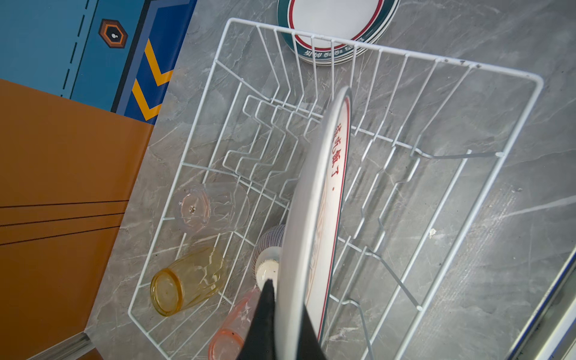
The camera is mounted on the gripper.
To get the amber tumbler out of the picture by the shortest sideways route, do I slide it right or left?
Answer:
left
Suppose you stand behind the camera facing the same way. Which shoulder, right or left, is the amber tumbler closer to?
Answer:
left
